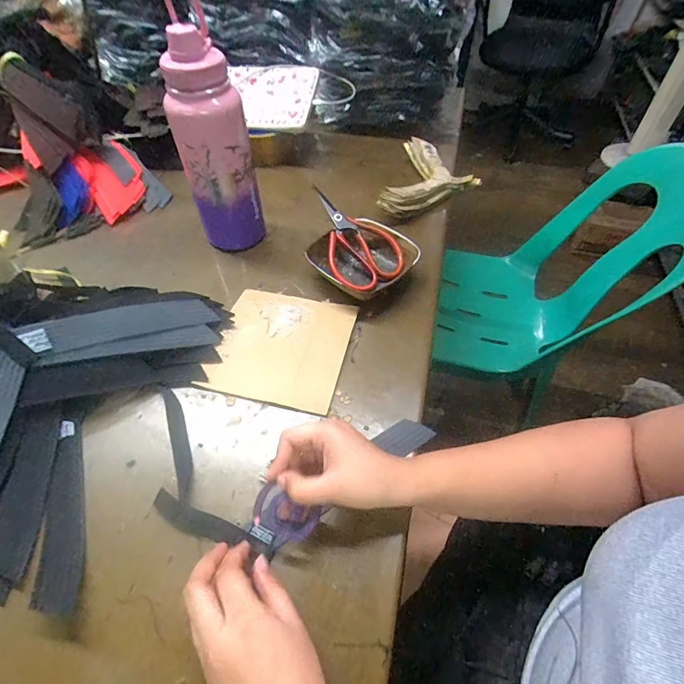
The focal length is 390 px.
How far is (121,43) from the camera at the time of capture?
91.5 centimetres

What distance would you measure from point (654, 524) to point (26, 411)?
1.675 feet

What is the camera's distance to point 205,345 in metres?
0.46

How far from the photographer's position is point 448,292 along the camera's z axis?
990mm

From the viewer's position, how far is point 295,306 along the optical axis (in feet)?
1.65

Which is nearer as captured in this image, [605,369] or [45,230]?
[45,230]

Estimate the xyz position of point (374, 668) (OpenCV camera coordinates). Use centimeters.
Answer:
(2.4, 23.7, 28.0)

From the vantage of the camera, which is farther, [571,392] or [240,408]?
[571,392]

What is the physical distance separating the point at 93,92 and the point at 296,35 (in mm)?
405

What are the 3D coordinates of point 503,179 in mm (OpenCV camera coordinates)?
(524, -530, 1255)

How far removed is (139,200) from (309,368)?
471mm

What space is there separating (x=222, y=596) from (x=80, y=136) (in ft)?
2.25

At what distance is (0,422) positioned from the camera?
371 mm

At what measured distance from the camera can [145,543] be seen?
0.34m

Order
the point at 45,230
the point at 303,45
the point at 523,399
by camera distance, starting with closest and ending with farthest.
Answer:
the point at 45,230
the point at 303,45
the point at 523,399

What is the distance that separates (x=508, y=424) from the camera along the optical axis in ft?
4.11

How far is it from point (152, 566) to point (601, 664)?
1.046 ft

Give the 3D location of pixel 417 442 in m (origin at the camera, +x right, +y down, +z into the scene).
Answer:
(0.076, 0.101, 0.389)

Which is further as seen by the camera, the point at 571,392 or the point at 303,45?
the point at 571,392

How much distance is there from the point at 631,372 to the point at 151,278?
1.46 m

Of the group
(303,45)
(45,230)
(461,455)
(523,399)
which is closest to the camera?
(461,455)

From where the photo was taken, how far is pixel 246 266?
22.61 inches

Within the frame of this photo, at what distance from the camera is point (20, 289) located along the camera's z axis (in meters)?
0.44
